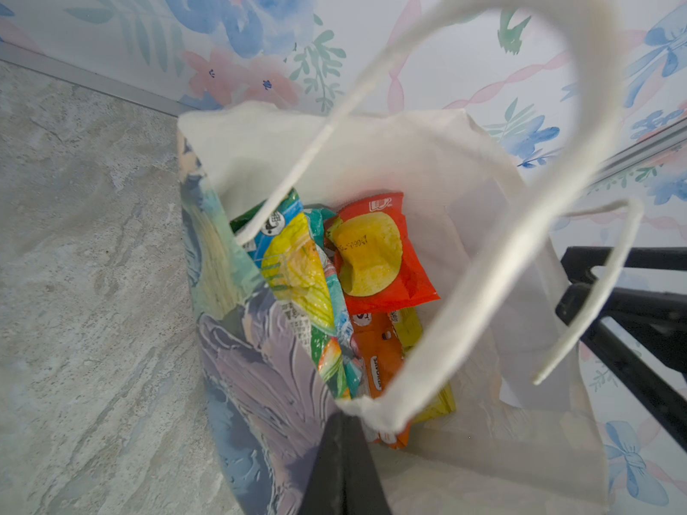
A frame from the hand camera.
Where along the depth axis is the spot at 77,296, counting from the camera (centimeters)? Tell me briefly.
The z-distance from the camera to the spot at 77,296 is 25.7 cm.
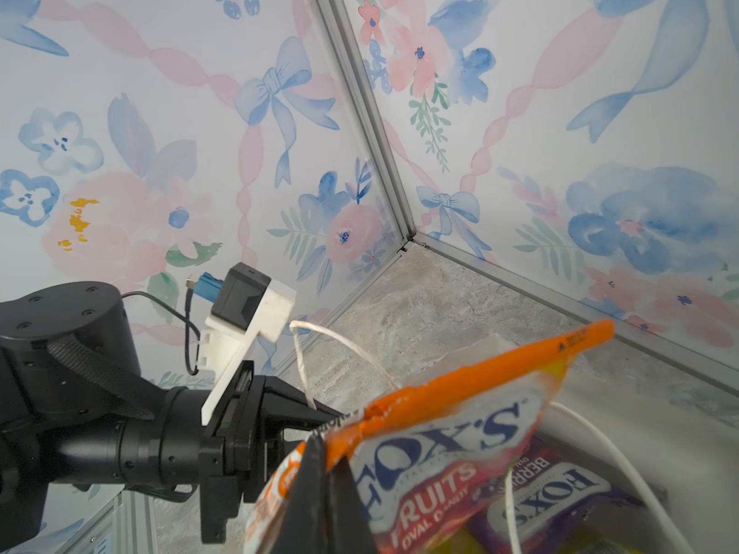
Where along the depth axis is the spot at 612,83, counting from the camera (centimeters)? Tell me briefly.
The z-distance from the camera to the spot at 612,83 is 32.1 cm.
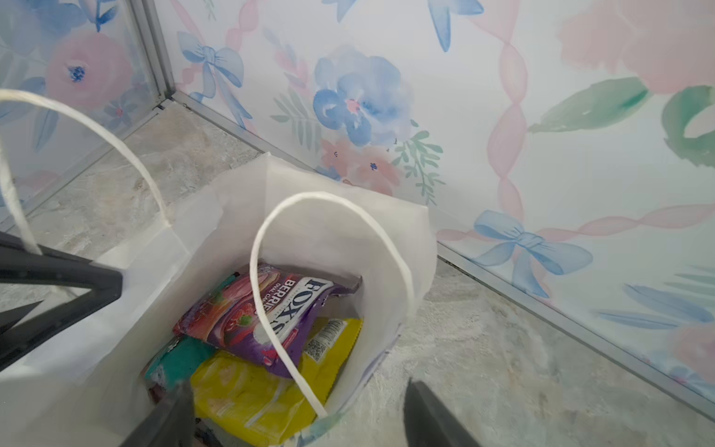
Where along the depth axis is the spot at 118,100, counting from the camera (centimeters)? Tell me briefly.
The z-distance from the camera to the spot at 118,100 is 51.0 cm.
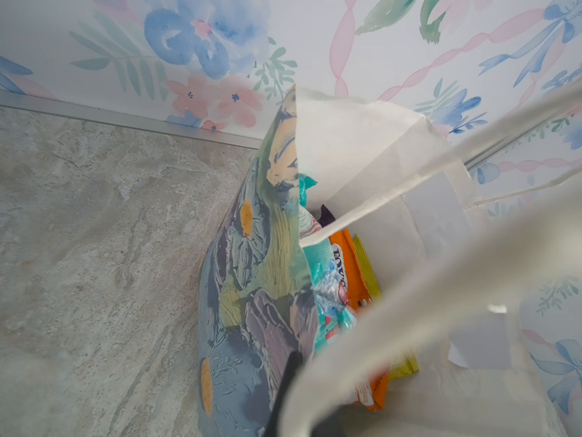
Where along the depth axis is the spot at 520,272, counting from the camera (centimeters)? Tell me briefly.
The z-distance from the camera to the spot at 520,272 is 8.9 cm.
